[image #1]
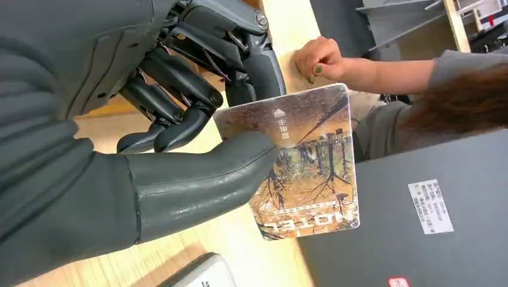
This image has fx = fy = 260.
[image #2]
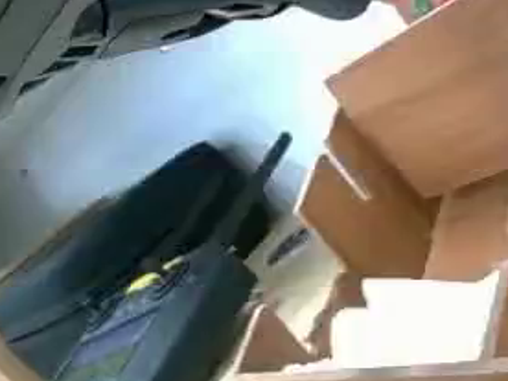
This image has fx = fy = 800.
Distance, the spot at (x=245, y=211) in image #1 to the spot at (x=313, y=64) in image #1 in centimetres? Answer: Around 27.6 cm.
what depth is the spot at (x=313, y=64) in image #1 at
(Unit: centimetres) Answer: Its depth is about 44.9 cm.
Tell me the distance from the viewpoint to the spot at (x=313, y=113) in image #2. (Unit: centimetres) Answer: I'd say 70.3 cm.
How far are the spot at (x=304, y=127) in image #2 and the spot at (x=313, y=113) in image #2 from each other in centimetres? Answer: It comes to 2.0 cm.
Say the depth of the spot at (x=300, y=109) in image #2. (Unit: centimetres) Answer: It's roughly 70.8 cm from the lens.
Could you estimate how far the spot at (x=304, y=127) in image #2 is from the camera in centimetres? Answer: 71.8 cm, roughly.
